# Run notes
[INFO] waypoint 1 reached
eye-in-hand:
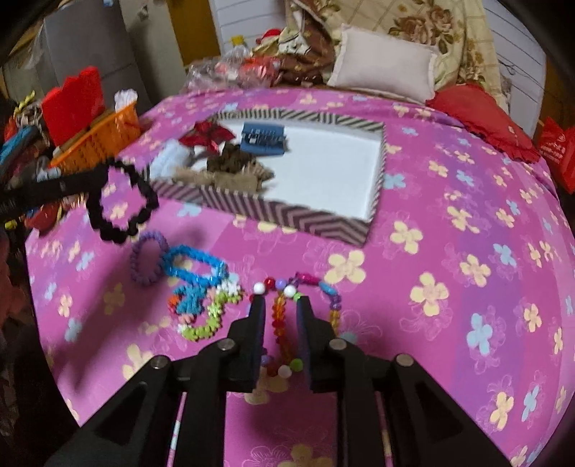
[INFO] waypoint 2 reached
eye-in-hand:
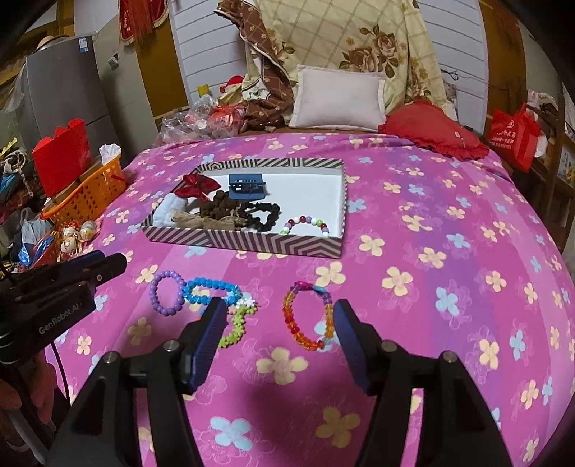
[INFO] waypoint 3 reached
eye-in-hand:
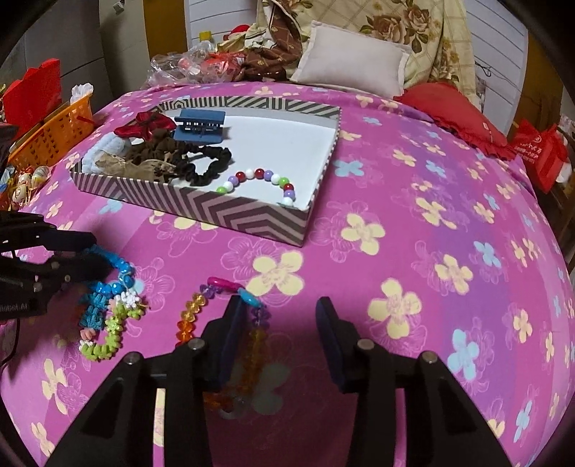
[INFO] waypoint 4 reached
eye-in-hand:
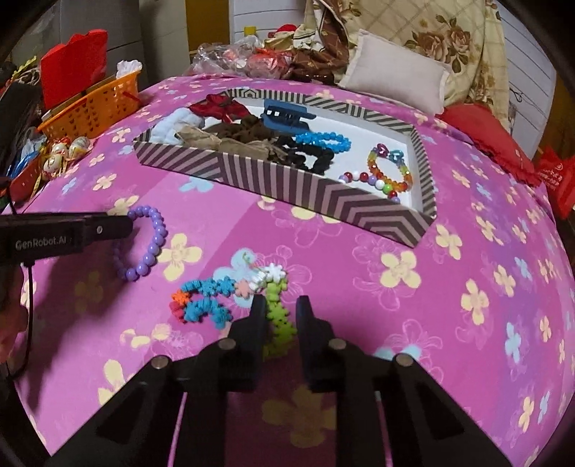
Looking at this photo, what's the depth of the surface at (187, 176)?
about 0.213 metres
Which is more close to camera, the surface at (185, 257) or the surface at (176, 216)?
the surface at (185, 257)
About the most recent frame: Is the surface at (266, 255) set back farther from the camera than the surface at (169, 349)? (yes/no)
yes
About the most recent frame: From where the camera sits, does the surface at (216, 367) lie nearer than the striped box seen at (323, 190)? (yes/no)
yes
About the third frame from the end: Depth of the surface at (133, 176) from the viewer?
about 0.626 metres
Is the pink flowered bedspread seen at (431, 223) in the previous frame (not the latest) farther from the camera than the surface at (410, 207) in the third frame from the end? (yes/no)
no
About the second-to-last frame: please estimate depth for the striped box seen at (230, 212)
about 0.146 metres
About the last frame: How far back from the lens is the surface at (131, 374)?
about 0.097 metres
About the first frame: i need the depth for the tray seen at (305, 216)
about 0.192 metres
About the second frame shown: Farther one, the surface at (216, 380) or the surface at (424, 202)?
the surface at (424, 202)
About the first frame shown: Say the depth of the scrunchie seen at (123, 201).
about 0.308 metres
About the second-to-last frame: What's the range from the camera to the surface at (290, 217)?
about 0.132 metres
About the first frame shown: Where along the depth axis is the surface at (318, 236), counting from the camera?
about 0.210 metres
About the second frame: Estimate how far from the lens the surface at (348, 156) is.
about 0.485 metres
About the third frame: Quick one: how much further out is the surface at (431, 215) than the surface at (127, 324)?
about 0.063 metres
